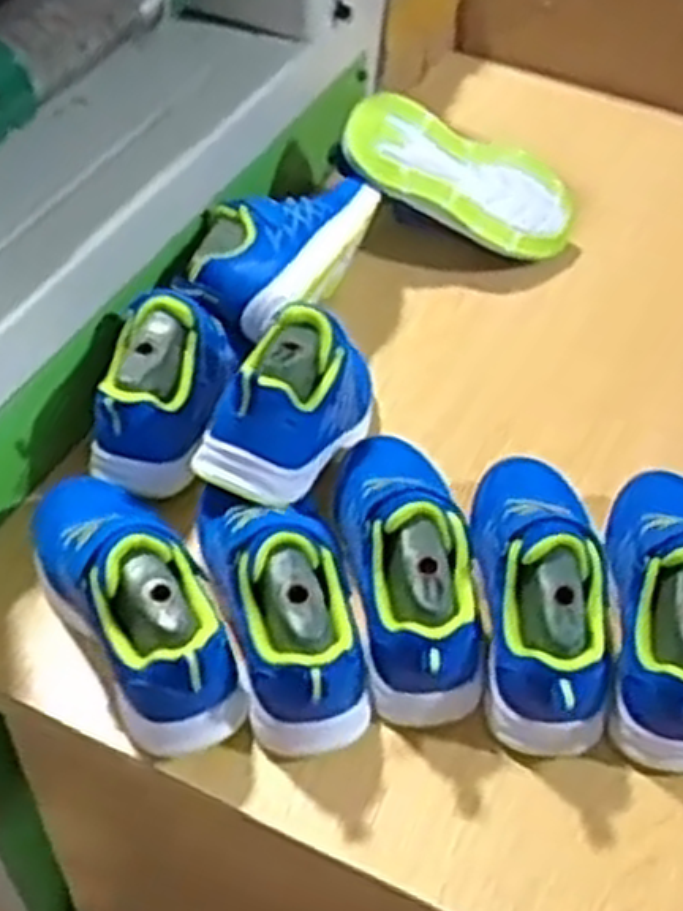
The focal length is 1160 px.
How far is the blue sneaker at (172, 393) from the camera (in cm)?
75.8
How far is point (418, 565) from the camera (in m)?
0.648
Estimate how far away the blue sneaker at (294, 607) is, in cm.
66.0
